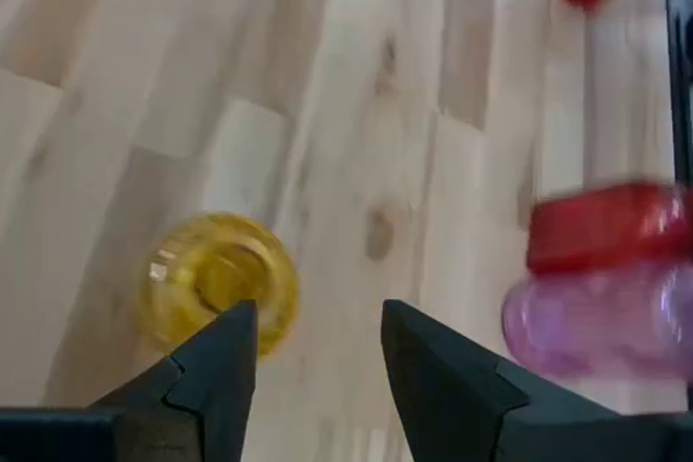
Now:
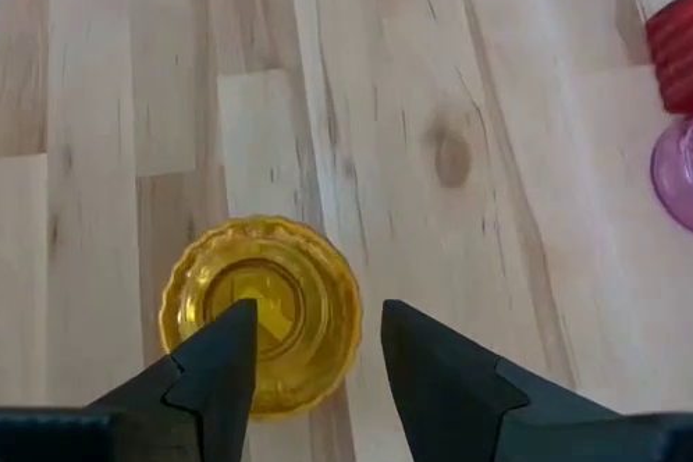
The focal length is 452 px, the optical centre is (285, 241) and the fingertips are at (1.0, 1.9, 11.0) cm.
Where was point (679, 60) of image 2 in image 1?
[544, 237]
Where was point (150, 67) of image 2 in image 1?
[179, 62]
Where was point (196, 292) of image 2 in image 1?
[189, 259]
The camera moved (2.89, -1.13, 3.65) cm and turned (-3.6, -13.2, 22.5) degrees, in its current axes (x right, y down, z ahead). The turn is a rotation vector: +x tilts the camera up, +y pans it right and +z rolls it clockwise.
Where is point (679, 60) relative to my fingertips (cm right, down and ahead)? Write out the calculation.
In image 1: (544, 237)
Lens distortion: small
Without the rotation = (544, 237) rotated by (3.6, 13.2, -22.5) degrees = (674, 65)
Parallax in x = 674 − 679 = -5 px, too small to triangulate
Estimated depth ≈ 21.0 cm
Right of the camera ≈ 18.5 cm
Down from the camera ≈ -8.5 cm
From the fingertips = (right, down, depth) − fingertips = (18.5, -8.5, 21.0) − (1.0, 1.9, 11.0) = (17.5, -10.4, 10.0) cm
Is that point where the fingertips would close? no
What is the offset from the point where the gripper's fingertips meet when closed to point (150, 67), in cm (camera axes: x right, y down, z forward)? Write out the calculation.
In image 1: (179, 62)
Lens distortion: small
Without the rotation = (179, 62) rotated by (3.6, 13.2, -22.5) degrees = (217, 71)
Parallax in x = 217 − 150 = 67 px
Pixels from centre = 217 − 285 = -68 px
Depth = (focal length × move right − pixels from centre × move ahead) / parallax = (452 × 2.89 − (-68) × 3.65) / 67 = (1306.28 − (-248.2)) / 67 = 1554.48 / 67 = 23.2 cm
Right of the camera = (x − centre x) × depth / focal length = (150 − 285) × 23.2 / 452 = -6.9 cm
Down from the camera = (y − centre y) × depth / focal length = (67 − 241) × 23.2 / 452 = -8.9 cm
From the fingertips = (right, down, depth) − fingertips = (-6.9, -8.9, 23.2) − (1.0, 1.9, 11.0) = (-7.9, -10.8, 12.2) cm
Is that point where the fingertips would close? no
